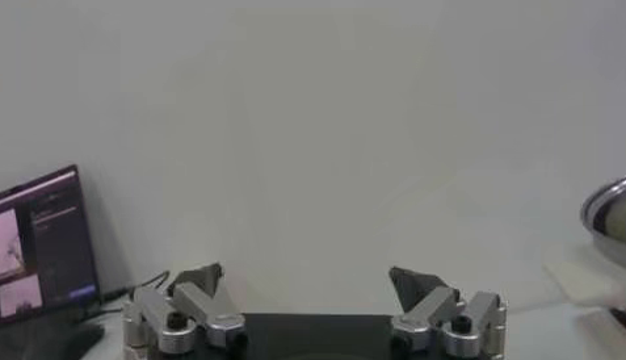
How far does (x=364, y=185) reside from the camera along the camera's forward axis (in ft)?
2.255

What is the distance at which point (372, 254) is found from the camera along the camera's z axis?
70.0 centimetres

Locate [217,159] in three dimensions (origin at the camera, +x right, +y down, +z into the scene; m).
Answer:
(-0.162, -0.034, 0.721)

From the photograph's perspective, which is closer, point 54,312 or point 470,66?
point 470,66

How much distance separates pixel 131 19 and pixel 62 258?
43.9cm

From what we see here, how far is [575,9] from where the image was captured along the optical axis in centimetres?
60.7

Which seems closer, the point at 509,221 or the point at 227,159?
the point at 509,221

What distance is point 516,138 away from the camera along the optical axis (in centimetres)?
64.3

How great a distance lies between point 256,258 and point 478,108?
0.423 meters

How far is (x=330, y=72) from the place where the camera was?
2.205 feet

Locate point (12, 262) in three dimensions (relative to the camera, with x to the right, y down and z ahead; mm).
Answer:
(-561, 153, 775)

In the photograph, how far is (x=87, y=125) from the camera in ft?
2.469

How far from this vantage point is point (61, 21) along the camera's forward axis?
0.734 metres

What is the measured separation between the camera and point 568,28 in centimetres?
61.2

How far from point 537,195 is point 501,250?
97 mm

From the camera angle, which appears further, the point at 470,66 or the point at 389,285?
the point at 389,285

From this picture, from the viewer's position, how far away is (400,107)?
0.663m

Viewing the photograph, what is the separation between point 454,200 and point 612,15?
32.9 cm

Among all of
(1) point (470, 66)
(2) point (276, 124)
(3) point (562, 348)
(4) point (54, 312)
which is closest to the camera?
(3) point (562, 348)

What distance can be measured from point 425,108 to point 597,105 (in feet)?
0.765

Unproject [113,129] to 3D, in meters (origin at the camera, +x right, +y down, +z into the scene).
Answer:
(-0.355, -0.089, 0.745)

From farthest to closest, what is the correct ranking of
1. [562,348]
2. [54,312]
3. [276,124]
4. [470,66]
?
[54,312] → [276,124] → [470,66] → [562,348]

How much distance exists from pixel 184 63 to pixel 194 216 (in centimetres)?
25.9
